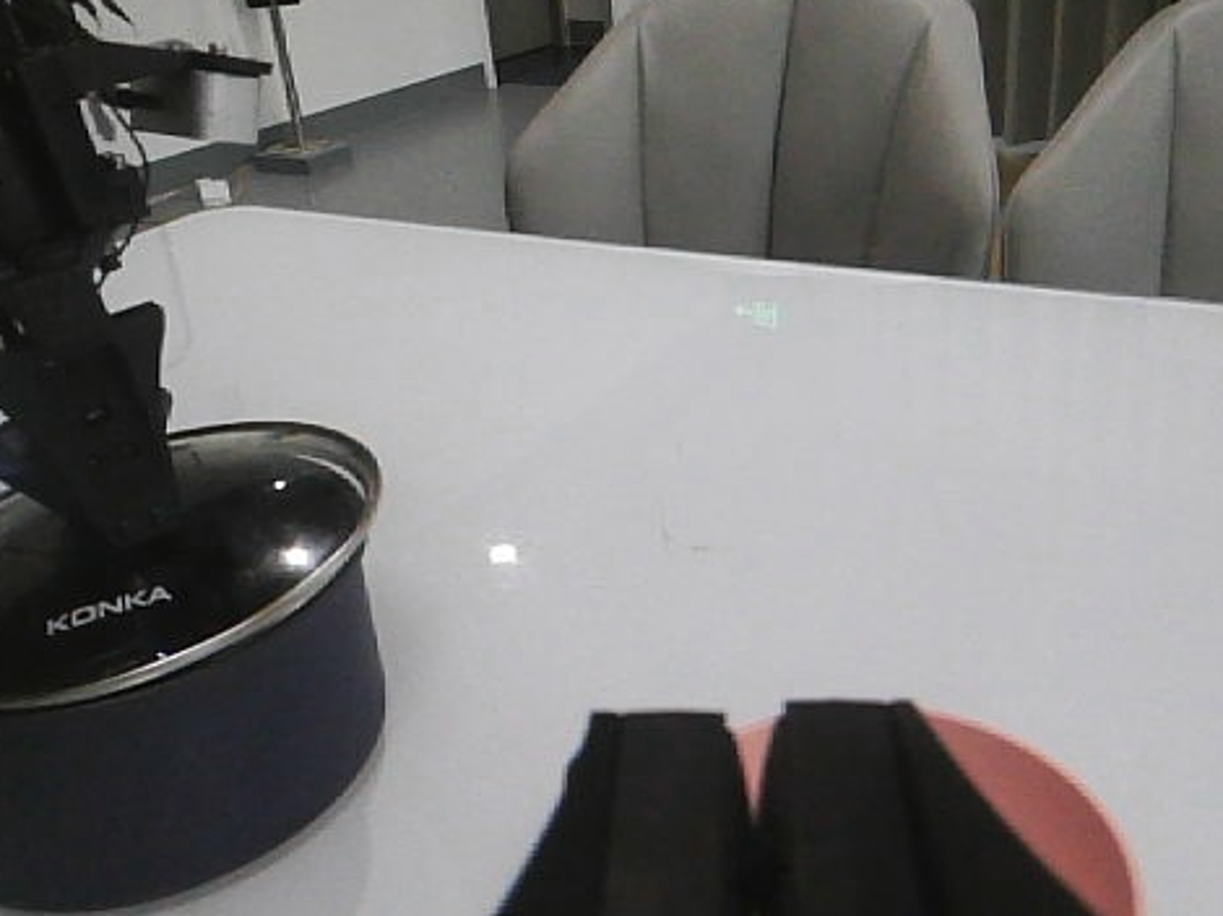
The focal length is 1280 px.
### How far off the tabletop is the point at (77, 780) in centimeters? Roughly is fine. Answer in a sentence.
Relative to the tabletop, the height of the point at (77, 780) is 6 cm.

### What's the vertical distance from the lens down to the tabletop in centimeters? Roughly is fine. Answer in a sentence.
The lens's height over the tabletop is 31 cm.

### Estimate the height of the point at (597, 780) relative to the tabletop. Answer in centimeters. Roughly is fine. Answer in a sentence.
Relative to the tabletop, the height of the point at (597, 780) is 24 cm.

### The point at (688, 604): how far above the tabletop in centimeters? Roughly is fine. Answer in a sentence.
The point at (688, 604) is 0 cm above the tabletop.

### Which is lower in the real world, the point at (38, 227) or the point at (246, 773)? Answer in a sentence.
The one that's lower is the point at (246, 773).

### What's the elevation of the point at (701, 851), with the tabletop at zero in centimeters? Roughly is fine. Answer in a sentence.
The point at (701, 851) is 24 cm above the tabletop.

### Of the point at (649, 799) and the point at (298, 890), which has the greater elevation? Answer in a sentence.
The one that's higher is the point at (649, 799).

